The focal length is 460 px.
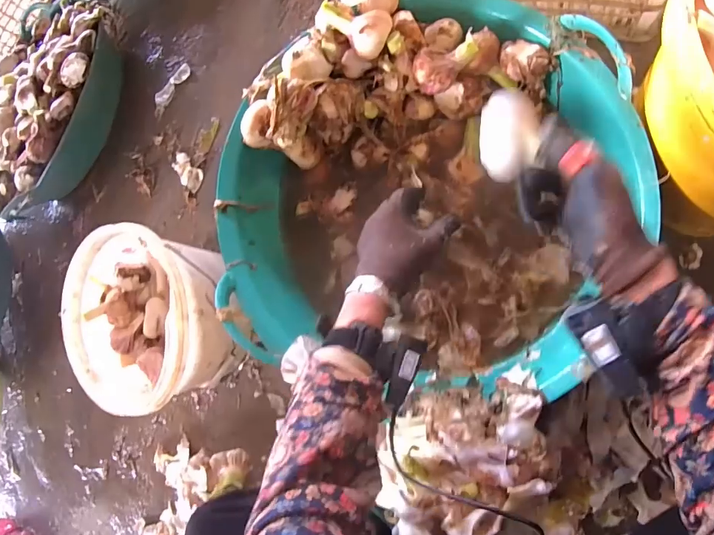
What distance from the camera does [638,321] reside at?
0.24 meters

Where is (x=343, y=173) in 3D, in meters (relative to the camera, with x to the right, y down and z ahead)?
(-0.022, -0.131, 0.639)

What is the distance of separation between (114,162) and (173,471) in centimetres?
64.7

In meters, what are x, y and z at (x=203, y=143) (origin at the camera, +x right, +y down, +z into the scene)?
(-0.300, -0.230, 0.814)

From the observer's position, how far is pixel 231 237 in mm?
578

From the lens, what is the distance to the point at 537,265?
551 mm

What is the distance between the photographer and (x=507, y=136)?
31.3cm

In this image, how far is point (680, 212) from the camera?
52.5 cm

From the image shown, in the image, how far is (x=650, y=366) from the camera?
0.25m

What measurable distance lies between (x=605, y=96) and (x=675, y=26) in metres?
0.18

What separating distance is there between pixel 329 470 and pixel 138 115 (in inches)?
33.79

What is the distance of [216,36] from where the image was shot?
32.73 inches

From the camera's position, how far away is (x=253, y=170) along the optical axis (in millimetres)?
613

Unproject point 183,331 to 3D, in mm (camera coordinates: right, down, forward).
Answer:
(-219, 75, 536)

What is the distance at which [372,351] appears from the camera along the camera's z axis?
1.310ft

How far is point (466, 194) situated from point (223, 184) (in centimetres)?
32.3
